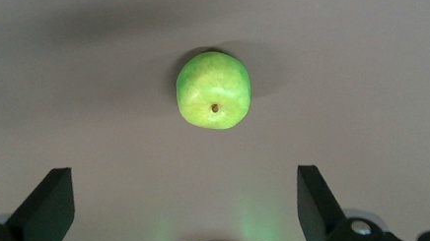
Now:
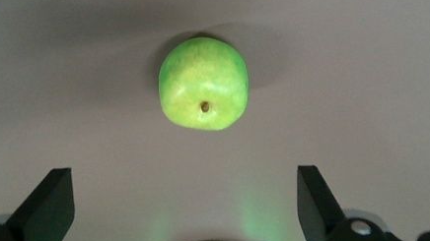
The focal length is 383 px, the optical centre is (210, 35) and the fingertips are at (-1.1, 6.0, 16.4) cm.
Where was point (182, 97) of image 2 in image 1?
[197, 99]
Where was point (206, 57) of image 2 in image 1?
[217, 66]
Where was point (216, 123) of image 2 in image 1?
[224, 122]
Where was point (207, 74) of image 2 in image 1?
[217, 80]
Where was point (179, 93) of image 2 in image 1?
[195, 96]
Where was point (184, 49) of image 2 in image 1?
[199, 61]
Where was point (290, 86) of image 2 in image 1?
[286, 94]
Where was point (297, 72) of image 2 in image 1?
[292, 82]
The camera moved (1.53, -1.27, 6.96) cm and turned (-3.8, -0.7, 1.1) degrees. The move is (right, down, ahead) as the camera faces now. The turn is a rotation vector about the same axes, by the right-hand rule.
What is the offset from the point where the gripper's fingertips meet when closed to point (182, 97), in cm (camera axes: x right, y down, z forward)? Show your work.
Match in image 1: (197, 99)
Lens distortion: small
With the camera's turn undone = (197, 99) rotated by (3.8, 0.7, -1.1) degrees = (203, 73)
Parallax in y = 73 − 97 = -24 px
Pixels from centre = 73 − 35 = 38 px
Depth = (focal length × move down − pixels from centre × move ahead) / parallax = (383 × (-1.27) − 38 × 6.96) / (-24) = (-486.41 − 264.48) / (-24) = -750.89 / (-24) = 31.3 cm
Right of the camera = (x − centre x) × depth / focal length = (182 − 210) × 31.3 / 383 = -2.3 cm
Down from the camera = (y − centre y) × depth / focal length = (97 − 35) × 31.3 / 383 = 5.1 cm
From the fingertips = (right, down, depth) − fingertips = (-2.3, 5.1, 31.3) − (-1.1, 6.0, 16.4) = (-1.2, -0.9, 14.9) cm
Would the fingertips close on that exact spot? no
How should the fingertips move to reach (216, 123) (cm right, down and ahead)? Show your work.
Match in image 1: (224, 122)
Lens distortion: small
With the camera's turn undone = (224, 122) rotated by (3.8, 0.7, -1.1) degrees = (230, 95)
Parallax in y = 95 − 123 = -28 px
Pixels from centre = 95 − 35 = 60 px
Depth = (focal length × move down − pixels from centre × move ahead) / parallax = (383 × (-1.27) − 60 × 6.96) / (-28) = (-486.41 − 417.6) / (-28) = -904.01 / (-28) = 32.3 cm
Right of the camera = (x − centre x) × depth / focal length = (216 − 210) × 32.3 / 383 = 0.5 cm
Down from the camera = (y − centre y) × depth / focal length = (123 − 35) × 32.3 / 383 = 7.4 cm
From the fingertips = (right, down, depth) − fingertips = (0.5, 7.4, 32.3) − (-1.1, 6.0, 16.4) = (1.6, 1.4, 15.9) cm
Would the fingertips close on that exact spot? no
